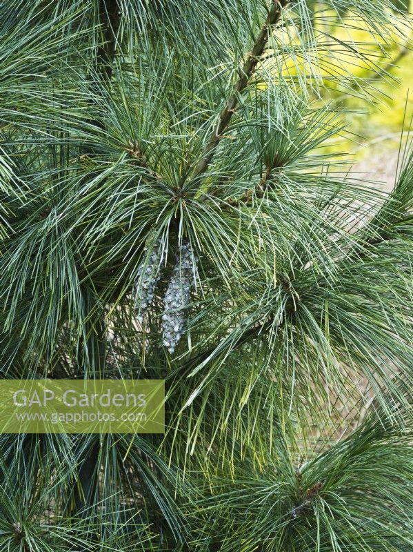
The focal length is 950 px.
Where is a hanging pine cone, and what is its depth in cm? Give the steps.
Pixel: (177, 297)
Edges: (169, 350), (188, 244)
Span in the image = sqrt((188 - 169)**2 + (350 - 244)**2) = 108 px
Real span ~ 16.0 cm
Distance from the camera = focal length * real span / span in the image = 950 * 16.0 / 108 = 140.7 cm
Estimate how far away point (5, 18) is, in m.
1.528
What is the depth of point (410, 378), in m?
1.382
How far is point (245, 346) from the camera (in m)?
1.480
